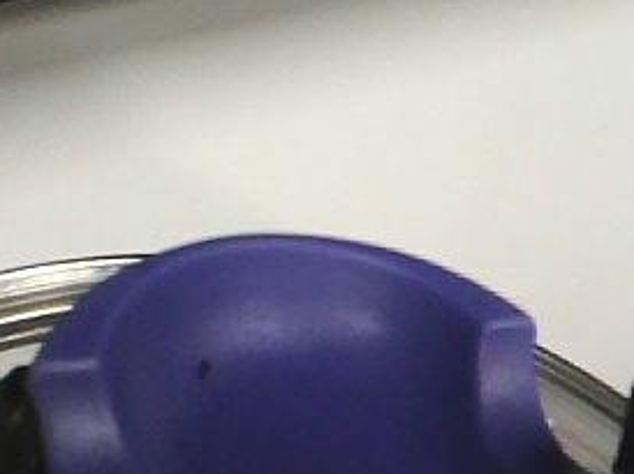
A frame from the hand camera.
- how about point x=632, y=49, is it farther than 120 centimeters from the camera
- Nope
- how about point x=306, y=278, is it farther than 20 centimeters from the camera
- Nope
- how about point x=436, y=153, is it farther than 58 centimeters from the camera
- Nope
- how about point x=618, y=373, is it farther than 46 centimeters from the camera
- Yep
